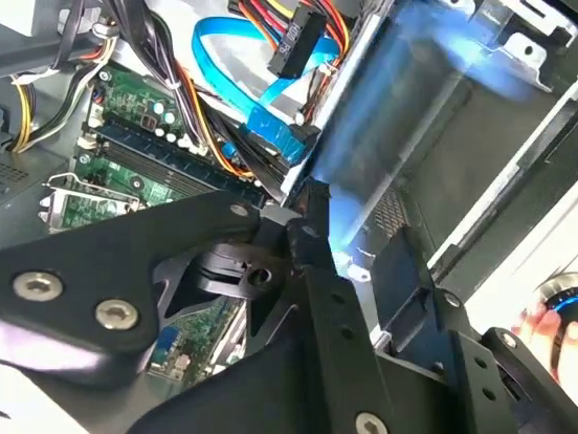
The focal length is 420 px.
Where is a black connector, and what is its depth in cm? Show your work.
Pixel: (296, 36)
Endpoints: (283, 36), (312, 51)
Span in the image = √((312 − 283)² + (51 − 36)²) = 33 px
Actual span ≈ 1.1 cm
Depth = focal length × actual span / span in the image = 420 × 1.1 / 33 = 14.0 cm
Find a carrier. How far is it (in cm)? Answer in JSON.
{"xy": [388, 100], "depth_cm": 17.5}
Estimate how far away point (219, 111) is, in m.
0.279
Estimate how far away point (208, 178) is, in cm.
32.1
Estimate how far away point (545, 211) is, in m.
0.180
